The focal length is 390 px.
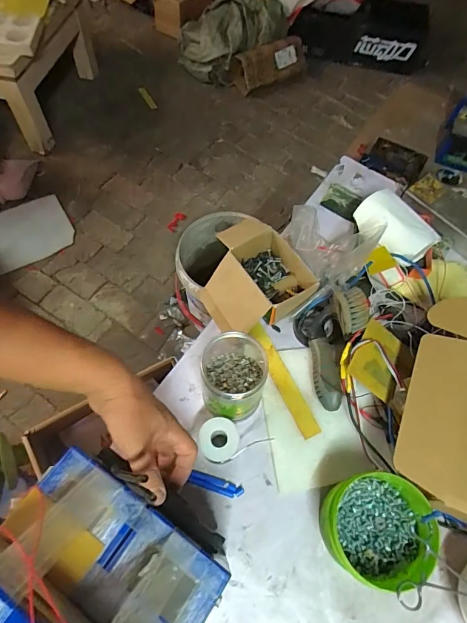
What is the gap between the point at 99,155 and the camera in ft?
5.766

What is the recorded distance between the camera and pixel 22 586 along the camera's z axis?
0.944 ft

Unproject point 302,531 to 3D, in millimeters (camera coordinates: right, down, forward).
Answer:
(88, 281, 498)

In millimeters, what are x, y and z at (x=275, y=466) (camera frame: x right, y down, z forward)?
(57, 211, 531)

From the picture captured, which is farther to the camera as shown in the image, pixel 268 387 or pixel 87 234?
pixel 87 234

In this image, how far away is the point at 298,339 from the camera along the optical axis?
612mm

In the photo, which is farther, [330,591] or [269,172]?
[269,172]

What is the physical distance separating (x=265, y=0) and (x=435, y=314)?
1.845 meters

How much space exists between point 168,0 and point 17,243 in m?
1.332

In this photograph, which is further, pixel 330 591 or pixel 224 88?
pixel 224 88

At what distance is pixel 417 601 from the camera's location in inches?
15.61

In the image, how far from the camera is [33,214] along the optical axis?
1.595 metres

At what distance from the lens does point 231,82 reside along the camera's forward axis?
1.820 metres

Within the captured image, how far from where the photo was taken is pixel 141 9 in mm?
1969

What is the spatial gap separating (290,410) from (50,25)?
5.178 ft

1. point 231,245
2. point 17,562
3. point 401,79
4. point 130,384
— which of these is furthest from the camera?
point 401,79

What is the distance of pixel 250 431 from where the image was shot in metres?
0.554

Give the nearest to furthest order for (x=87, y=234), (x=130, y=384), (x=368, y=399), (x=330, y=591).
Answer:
(x=130, y=384) < (x=330, y=591) < (x=368, y=399) < (x=87, y=234)

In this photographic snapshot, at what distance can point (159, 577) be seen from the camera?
33.1cm

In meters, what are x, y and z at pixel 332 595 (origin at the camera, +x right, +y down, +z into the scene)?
(0.120, 0.343, 0.470)

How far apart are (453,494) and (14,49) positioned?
6.082 feet

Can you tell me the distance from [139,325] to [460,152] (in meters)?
1.561

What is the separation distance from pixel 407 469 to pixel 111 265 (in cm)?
127.7
